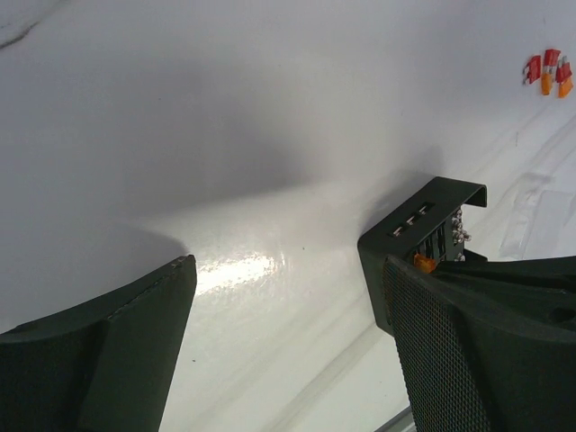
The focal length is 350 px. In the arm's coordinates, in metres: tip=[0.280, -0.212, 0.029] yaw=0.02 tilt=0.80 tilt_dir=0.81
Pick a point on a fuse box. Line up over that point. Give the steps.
Fuse box: at (409, 230)
Where the gripper would land: (245, 242)
Gap right in the picture: about 0.097 m
Gap up in the picture: about -0.010 m (measured parallel to the ground, though from here the point appears above the landing spot)
Picture right, in the arm's axes = (cos(yaw), sin(yaw)) = (cos(0.02), sin(0.02)) = (1.000, 0.020)
Picture up, in the arm's axes = (-sin(yaw), cos(yaw)) = (-0.020, 1.000)
Move = gap right * picture right + gap up * picture up = 0.097 * (1.000, 0.020) + (-0.010) * (-0.020, 1.000) = (0.097, -0.008) m
Goal = tip + move = (0.280, -0.212) + (0.097, -0.008) = (0.377, -0.220) m
Distance to move = sqrt(0.097^2 + (-0.008)^2) = 0.097 m
Lined up before moving (within 0.02 m)? 0.097 >= 0.02, so no
